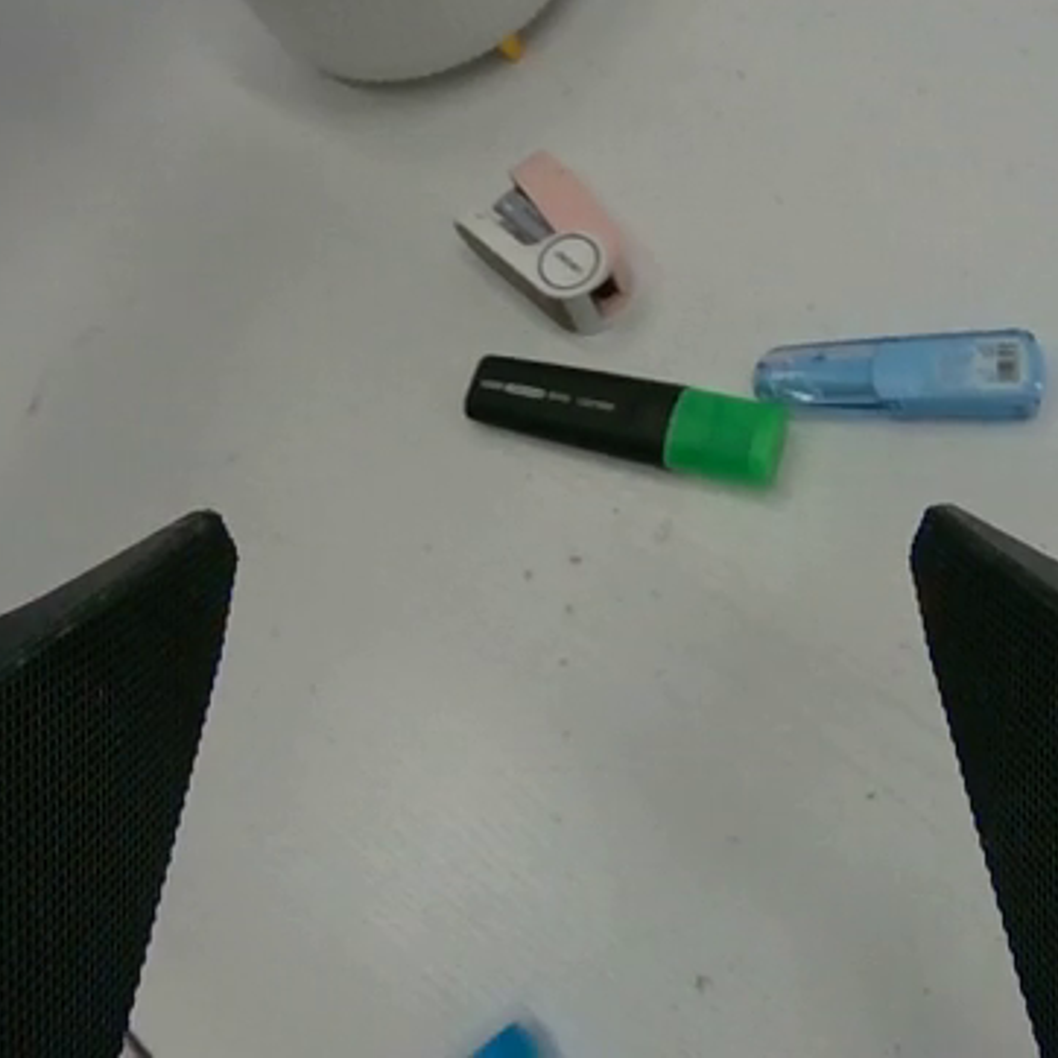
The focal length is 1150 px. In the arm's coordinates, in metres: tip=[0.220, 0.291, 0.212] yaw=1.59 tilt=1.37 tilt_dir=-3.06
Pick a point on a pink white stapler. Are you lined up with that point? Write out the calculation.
Pink white stapler: pixel (545, 238)
Going straight down, the gripper lands at: (780, 761)
Offset right in the picture ≈ -0.063 m
Offset up in the picture ≈ 0.169 m
Picture right, in the arm's axes = (cos(yaw), sin(yaw)) = (cos(1.59), sin(1.59)) = (-0.019, 1.000)
Picture up, in the arm's axes = (-sin(yaw), cos(yaw)) = (-1.000, -0.019)
Move = offset right × picture right + offset up × picture up = -0.063 × (-0.019, 1.000) + 0.169 × (-1.000, -0.019) = (-0.168, -0.066) m
Target = tip + move = (0.220, 0.291) + (-0.168, -0.066) = (0.052, 0.225) m
Distance to move = √((-0.168)² + (-0.066)²) = 0.180 m
Lined up (within 0.02 m)? 0.180 ≥ 0.02, so no
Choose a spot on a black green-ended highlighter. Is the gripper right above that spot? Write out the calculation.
Black green-ended highlighter: pixel (650, 422)
Going straight down, the gripper lands at: (780, 761)
Offset right in the picture ≈ -0.030 m
Offset up in the picture ≈ 0.099 m
Picture right, in the arm's axes = (cos(yaw), sin(yaw)) = (cos(1.59), sin(1.59)) = (-0.019, 1.000)
Picture up, in the arm's axes = (-sin(yaw), cos(yaw)) = (-1.000, -0.019)
Move = offset right × picture right + offset up × picture up = -0.030 × (-0.019, 1.000) + 0.099 × (-1.000, -0.019) = (-0.098, -0.032) m
Target = tip + move = (0.220, 0.291) + (-0.098, -0.032) = (0.122, 0.259) m
Distance to move = √((-0.098)² + (-0.032)²) = 0.103 m
Lined up (within 0.02 m)? 0.103 ≥ 0.02, so no
